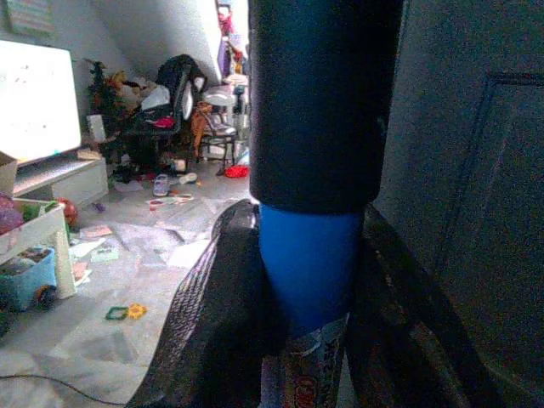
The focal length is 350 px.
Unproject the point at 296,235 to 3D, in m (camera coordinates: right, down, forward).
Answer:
(0.004, 0.006, 0.063)

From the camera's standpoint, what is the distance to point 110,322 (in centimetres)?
130.5

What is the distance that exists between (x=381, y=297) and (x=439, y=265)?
46.4 cm

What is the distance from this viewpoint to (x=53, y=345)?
1.18 m

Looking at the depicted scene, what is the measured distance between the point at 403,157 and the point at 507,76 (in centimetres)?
15.4

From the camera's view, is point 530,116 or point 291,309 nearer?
point 291,309

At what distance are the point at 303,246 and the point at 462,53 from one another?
44.8 cm

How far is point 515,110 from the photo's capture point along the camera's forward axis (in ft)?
1.22

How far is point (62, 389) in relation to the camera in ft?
3.37

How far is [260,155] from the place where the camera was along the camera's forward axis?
0.06 metres

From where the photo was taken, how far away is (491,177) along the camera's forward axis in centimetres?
40.2

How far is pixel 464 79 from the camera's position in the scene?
1.347ft

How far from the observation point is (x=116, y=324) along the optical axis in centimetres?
129.8

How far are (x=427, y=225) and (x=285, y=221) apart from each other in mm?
466

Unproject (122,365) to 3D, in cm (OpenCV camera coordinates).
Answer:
(-49.0, 53.9, 112.4)

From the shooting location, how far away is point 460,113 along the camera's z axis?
0.42 metres

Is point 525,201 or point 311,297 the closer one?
point 311,297

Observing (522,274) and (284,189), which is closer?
(284,189)

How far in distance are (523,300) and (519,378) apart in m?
0.10

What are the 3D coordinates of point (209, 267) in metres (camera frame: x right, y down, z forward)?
(-0.012, 0.012, 0.065)
